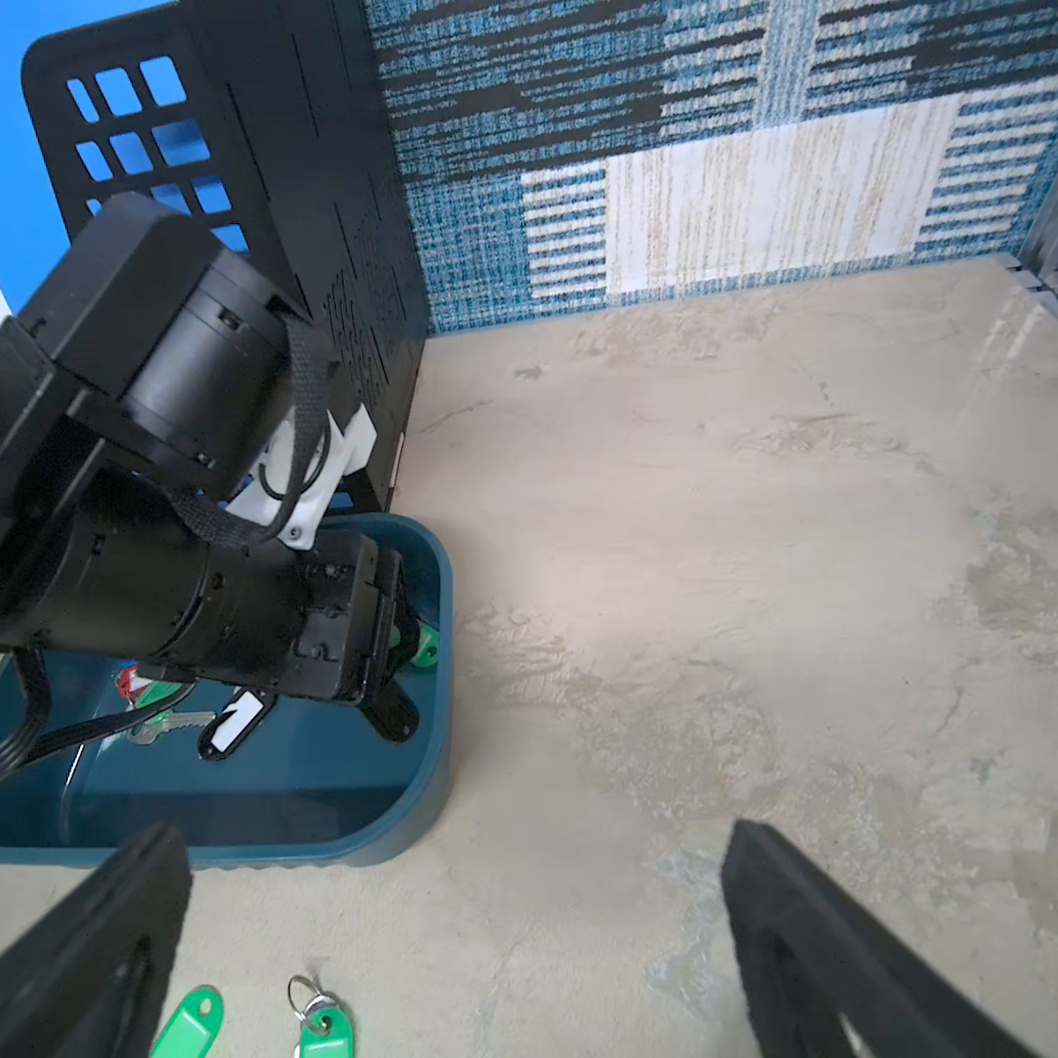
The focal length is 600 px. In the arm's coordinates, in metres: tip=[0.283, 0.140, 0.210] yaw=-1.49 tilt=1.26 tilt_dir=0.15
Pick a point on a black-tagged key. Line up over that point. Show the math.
Black-tagged key: at (242, 723)
Going straight down, the gripper lands at: (553, 1042)
Gap right in the image: about -0.160 m
Gap up in the image: about 0.131 m
Image right, in the arm's axes = (cos(yaw), sin(yaw)) = (cos(-1.49), sin(-1.49)) = (0.081, -0.997)
Image up, in the arm's axes = (-sin(yaw), cos(yaw)) = (0.997, 0.081)
Move = gap right * image right + gap up * image up = -0.160 * (0.081, -0.997) + 0.131 * (0.997, 0.081) = (0.118, 0.170) m
New position = tip + move = (0.283, 0.140) + (0.118, 0.170) = (0.401, 0.310) m
Distance to move = sqrt(0.118^2 + 0.170^2) = 0.207 m
Lined up before moving (within 0.02 m)? 0.207 >= 0.02, so no
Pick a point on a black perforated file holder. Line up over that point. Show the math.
Black perforated file holder: at (330, 229)
Going straight down, the gripper lands at: (553, 1042)
Gap right in the image: about -0.080 m
Gap up in the image: about 0.325 m
Image right, in the arm's axes = (cos(yaw), sin(yaw)) = (cos(-1.49), sin(-1.49)) = (0.081, -0.997)
Image up, in the arm's axes = (-sin(yaw), cos(yaw)) = (0.997, 0.081)
Move = gap right * image right + gap up * image up = -0.080 * (0.081, -0.997) + 0.325 * (0.997, 0.081) = (0.318, 0.106) m
New position = tip + move = (0.283, 0.140) + (0.318, 0.106) = (0.601, 0.246) m
Distance to move = sqrt(0.318^2 + 0.106^2) = 0.335 m
Lined up before moving (within 0.02 m)? 0.335 >= 0.02, so no
